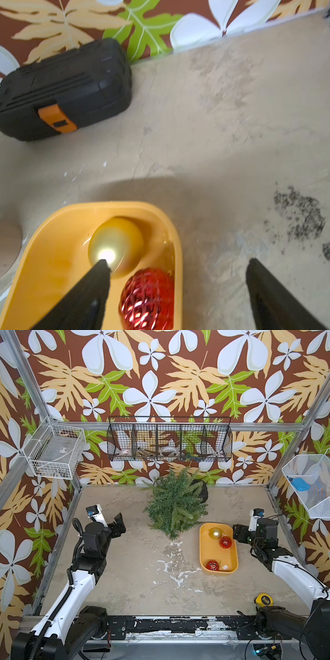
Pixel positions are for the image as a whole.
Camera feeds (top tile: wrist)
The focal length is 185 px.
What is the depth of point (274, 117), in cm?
26.9
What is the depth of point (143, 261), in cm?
21.6
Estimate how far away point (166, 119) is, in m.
0.315
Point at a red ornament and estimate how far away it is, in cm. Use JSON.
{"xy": [146, 294], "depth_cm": 16.0}
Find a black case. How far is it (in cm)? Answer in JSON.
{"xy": [60, 91], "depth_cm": 30.0}
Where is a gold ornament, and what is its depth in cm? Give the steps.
Pixel: (116, 242)
Edge pixels: (94, 232), (140, 260)
Apparent size = √((140 - 94)² + (260 - 232)²) = 54 px
True size ≈ 5.4 cm
Depth = focal length · true size / apparent size = 185 · 5.4 / 54 = 18.5 cm
